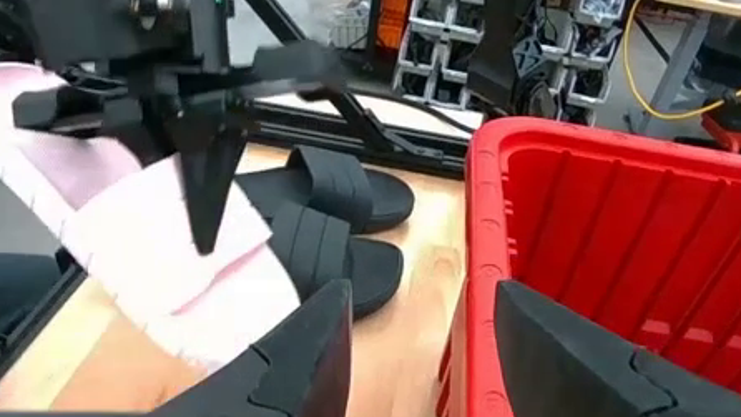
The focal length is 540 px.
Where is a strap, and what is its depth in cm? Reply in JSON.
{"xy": [339, 198], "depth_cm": 51.7}
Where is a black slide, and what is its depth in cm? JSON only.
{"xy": [321, 255], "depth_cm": 44.9}
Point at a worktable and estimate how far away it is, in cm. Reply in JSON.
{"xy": [92, 366], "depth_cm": 39.5}
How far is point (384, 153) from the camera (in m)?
0.643
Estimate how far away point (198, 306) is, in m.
0.293
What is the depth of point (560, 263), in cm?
38.1
